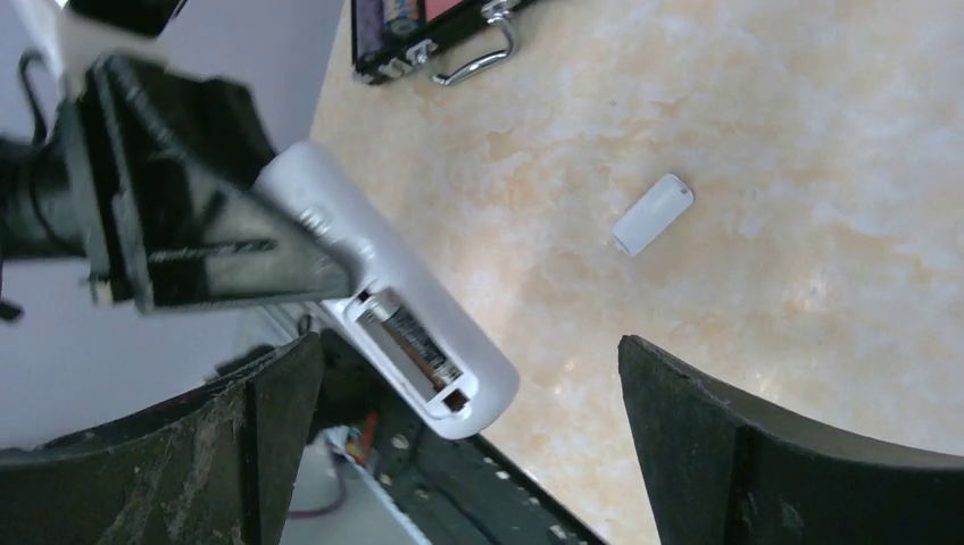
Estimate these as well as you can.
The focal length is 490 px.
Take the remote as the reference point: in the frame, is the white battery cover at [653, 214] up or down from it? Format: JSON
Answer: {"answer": "up"}
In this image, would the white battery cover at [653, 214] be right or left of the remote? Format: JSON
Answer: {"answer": "right"}
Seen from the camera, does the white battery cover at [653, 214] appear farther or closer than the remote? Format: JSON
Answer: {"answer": "farther"}
